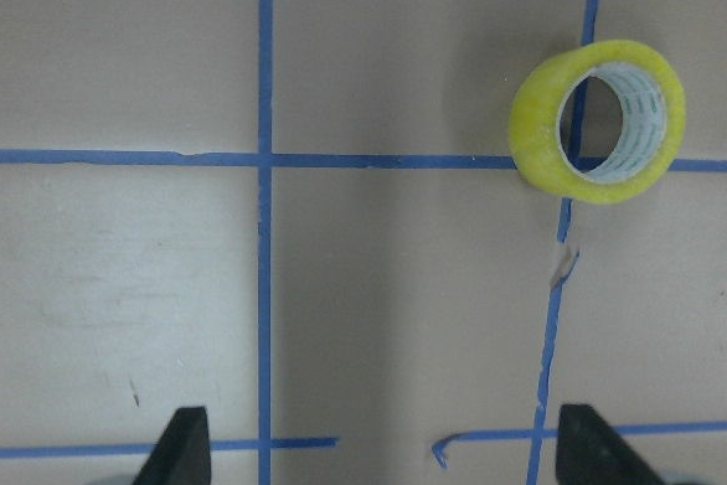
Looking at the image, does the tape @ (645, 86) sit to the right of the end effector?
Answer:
yes
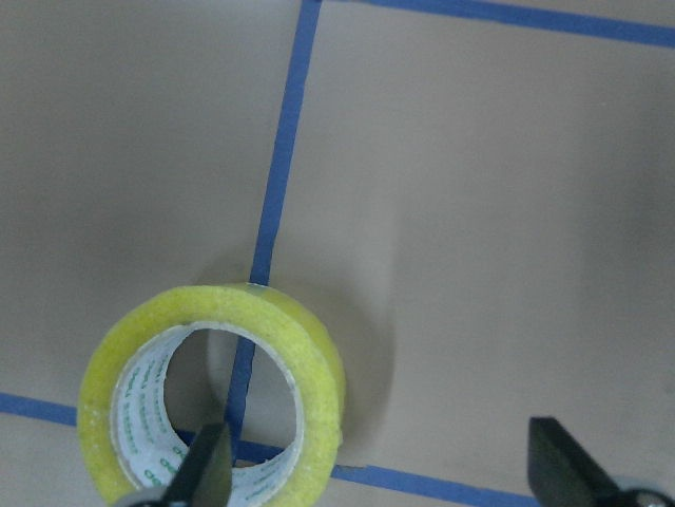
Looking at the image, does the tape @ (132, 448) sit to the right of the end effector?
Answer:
no
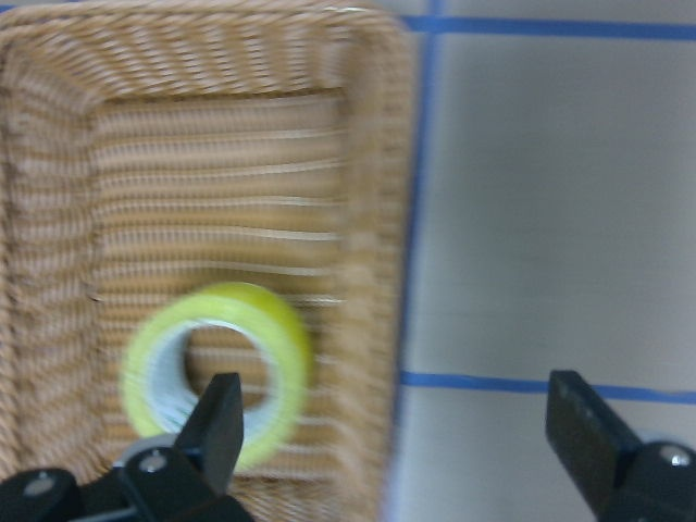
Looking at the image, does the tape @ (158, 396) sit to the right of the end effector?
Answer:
no
